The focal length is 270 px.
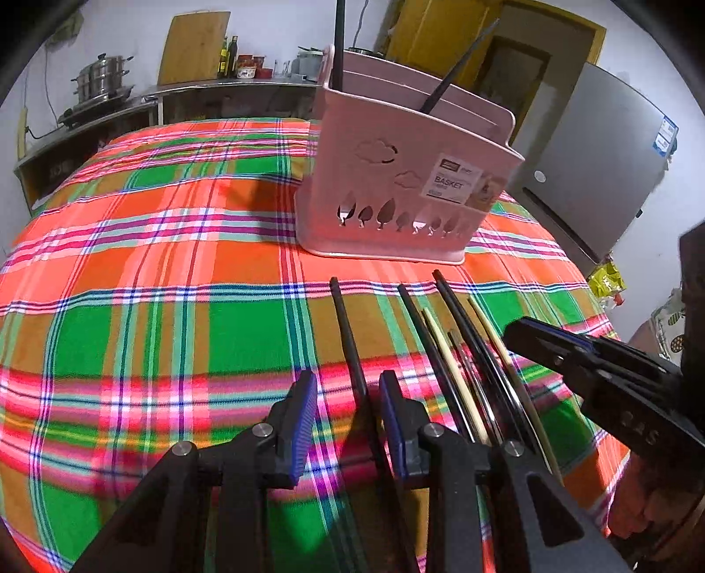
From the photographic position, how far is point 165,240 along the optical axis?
15.4 cm

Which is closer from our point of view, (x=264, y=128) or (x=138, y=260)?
(x=138, y=260)

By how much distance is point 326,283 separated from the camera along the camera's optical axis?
0.552 ft

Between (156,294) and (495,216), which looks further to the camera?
(495,216)

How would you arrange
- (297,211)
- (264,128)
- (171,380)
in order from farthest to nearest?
(264,128)
(297,211)
(171,380)

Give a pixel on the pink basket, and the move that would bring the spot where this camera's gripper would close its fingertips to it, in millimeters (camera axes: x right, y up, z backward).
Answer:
(410, 185), offset (39, 113, -27)

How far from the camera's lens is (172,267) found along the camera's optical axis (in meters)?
0.143

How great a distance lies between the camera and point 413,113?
0.114 m

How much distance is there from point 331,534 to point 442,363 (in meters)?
0.111

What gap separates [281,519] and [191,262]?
0.497 feet

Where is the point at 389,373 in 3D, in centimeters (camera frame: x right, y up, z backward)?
(1.8, -2.9, -11.8)

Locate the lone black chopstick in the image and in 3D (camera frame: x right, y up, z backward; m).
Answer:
[346,326], at (-0.002, -0.010, -0.151)

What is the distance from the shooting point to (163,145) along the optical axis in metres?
0.246

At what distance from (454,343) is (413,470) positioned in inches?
4.43

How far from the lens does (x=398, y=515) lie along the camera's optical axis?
3.71 inches

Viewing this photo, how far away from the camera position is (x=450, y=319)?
176mm

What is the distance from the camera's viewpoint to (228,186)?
20.7cm

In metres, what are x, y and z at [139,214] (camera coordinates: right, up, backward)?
(-0.172, 0.076, -0.162)

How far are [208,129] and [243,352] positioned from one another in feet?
1.391
